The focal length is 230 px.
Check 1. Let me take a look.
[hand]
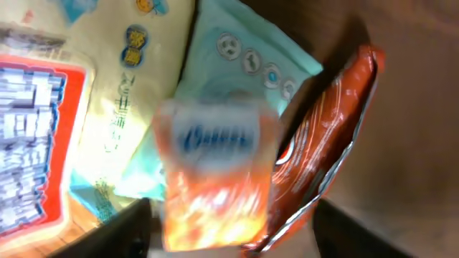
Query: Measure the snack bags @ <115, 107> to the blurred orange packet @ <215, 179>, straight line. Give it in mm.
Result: roughly 60 millimetres
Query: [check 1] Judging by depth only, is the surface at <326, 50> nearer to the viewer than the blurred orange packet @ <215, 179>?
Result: nope
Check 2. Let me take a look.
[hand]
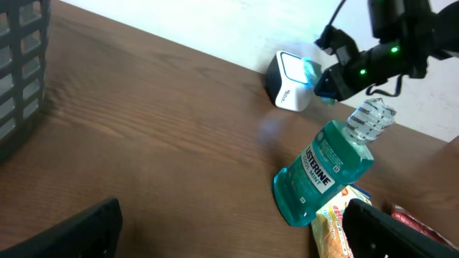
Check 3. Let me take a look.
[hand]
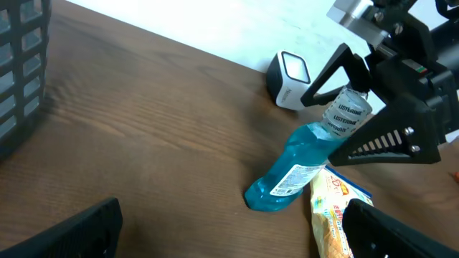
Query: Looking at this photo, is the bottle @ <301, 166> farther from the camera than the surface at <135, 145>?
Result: nope
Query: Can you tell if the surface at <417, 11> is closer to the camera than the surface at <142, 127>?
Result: nope
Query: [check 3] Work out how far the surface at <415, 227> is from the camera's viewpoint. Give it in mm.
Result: roughly 401 millimetres
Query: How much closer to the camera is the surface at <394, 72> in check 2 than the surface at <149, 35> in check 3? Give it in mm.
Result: 186 millimetres
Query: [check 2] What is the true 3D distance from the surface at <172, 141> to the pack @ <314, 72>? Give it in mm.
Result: roughly 370 millimetres
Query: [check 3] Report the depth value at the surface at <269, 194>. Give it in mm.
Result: roughly 268 millimetres
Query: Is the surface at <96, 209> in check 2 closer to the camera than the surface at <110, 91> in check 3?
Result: yep
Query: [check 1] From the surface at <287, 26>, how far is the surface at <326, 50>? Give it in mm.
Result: roughly 34 millimetres
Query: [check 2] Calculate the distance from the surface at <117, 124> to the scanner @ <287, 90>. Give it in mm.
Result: roughly 342 millimetres
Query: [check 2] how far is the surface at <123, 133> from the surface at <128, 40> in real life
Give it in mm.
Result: roughly 269 millimetres
